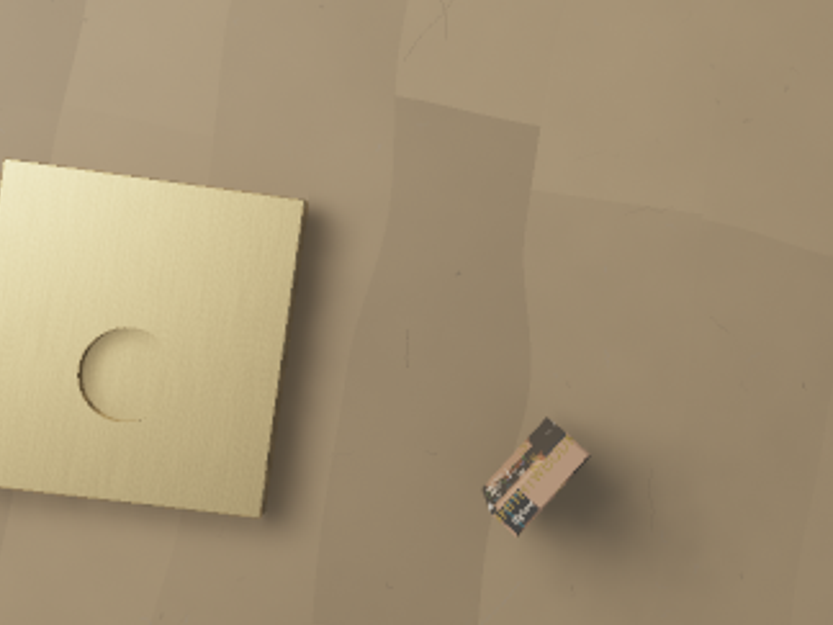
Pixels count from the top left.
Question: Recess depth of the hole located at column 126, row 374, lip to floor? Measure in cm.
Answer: 0.6

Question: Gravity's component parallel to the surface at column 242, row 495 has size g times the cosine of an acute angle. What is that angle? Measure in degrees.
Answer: 90

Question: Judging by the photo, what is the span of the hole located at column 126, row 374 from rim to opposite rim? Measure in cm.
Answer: 3.1

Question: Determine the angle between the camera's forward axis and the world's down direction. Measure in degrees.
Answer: 0

